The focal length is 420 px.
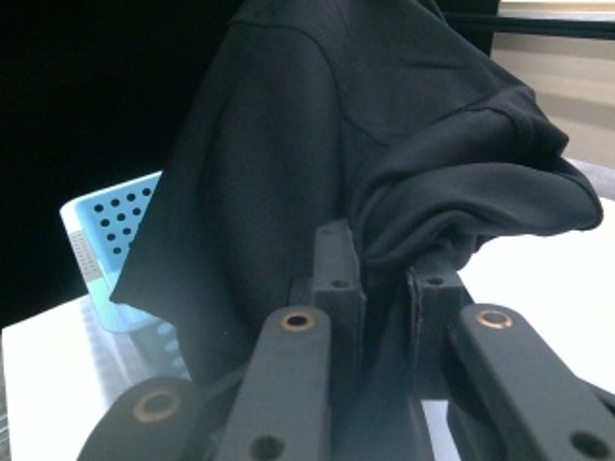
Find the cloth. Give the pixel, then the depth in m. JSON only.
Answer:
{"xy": [358, 145], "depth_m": 0.142}

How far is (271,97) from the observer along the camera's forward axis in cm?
15.2

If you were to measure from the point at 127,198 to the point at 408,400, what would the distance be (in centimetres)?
38.9

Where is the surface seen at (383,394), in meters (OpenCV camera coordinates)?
(0.016, 0.035, 0.089)

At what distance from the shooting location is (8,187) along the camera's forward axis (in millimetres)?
916

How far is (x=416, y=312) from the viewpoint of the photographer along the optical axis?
8.2 centimetres

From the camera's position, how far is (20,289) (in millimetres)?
1077

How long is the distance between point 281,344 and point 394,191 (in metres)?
0.054

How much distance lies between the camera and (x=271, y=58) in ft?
0.504

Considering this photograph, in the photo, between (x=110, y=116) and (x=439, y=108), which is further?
(x=110, y=116)

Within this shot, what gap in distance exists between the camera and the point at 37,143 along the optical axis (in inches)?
35.14

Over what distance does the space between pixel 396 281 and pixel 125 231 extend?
0.392 meters

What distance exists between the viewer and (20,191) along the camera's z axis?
0.930 m

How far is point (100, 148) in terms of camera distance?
95.0 centimetres

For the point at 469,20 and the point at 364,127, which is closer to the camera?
the point at 364,127

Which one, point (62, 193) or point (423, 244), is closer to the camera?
point (423, 244)

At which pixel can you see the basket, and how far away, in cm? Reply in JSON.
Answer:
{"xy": [104, 239], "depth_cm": 41.4}

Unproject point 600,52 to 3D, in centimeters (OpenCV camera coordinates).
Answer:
(89.4, -54.3, 121.3)

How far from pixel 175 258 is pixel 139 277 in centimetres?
1.8
